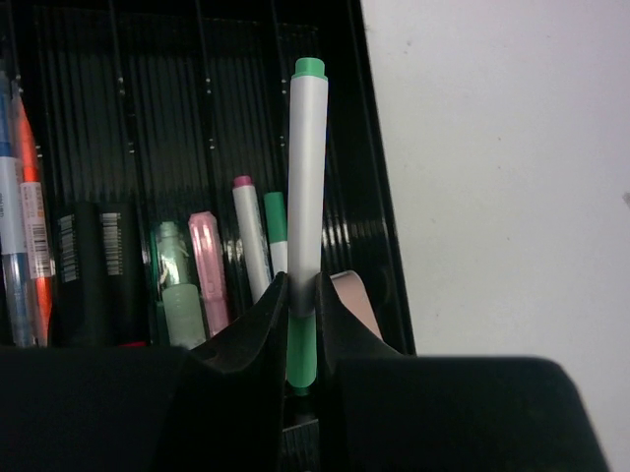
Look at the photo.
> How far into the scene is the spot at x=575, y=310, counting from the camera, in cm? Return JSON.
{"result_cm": 32.6}
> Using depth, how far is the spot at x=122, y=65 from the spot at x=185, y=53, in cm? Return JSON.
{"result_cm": 3.6}
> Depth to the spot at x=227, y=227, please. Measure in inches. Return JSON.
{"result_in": 8.9}
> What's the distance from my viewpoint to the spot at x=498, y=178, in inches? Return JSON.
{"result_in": 12.2}
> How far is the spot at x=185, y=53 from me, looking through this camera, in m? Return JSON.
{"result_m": 0.228}
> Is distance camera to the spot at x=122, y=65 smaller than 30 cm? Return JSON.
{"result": true}
